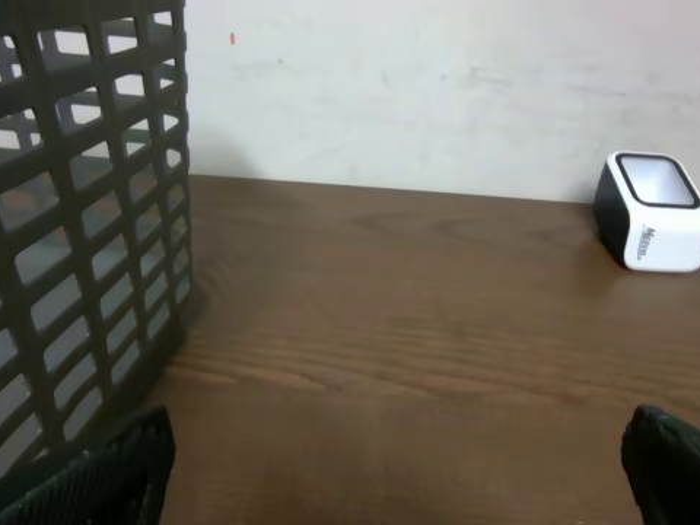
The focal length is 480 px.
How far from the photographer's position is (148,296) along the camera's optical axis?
28.5 centimetres

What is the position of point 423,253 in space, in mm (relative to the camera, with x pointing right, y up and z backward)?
(76, 10, -480)

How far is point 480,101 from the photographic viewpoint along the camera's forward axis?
0.541 meters

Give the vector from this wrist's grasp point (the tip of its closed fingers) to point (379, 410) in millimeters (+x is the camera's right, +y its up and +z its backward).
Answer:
(12, -63, -216)

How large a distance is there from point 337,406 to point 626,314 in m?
0.269

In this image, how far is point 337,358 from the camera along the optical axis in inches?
13.89

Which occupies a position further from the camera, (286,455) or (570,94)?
(570,94)

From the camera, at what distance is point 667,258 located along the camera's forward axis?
1.441 feet

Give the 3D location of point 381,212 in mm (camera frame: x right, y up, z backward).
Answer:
(38, 59, -558)

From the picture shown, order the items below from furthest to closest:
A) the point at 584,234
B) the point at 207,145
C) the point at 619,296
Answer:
the point at 207,145
the point at 584,234
the point at 619,296

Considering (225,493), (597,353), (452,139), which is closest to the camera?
(225,493)

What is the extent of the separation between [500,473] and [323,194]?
1.346 ft

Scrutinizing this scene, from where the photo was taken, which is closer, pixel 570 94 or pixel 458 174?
pixel 570 94

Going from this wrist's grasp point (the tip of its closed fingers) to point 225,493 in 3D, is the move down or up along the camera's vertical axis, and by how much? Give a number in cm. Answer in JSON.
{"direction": "down", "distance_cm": 9.2}

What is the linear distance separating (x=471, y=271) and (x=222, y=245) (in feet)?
0.821

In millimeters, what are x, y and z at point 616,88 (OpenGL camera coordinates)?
(306, 201, -514)

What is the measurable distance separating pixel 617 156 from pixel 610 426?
12.12 inches

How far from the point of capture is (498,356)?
0.353m

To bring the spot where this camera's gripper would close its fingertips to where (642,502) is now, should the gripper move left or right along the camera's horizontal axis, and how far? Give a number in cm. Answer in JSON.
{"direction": "right", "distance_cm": 4.7}

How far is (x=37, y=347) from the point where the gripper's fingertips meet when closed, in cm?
16.8

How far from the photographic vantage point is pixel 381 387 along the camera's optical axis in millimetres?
328

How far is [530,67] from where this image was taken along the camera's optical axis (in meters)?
0.515

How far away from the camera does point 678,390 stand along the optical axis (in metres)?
0.320

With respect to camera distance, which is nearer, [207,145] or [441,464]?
[441,464]

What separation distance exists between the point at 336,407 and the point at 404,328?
9.5 cm

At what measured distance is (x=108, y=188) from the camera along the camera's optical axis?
0.742ft

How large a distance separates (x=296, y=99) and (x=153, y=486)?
53.0cm
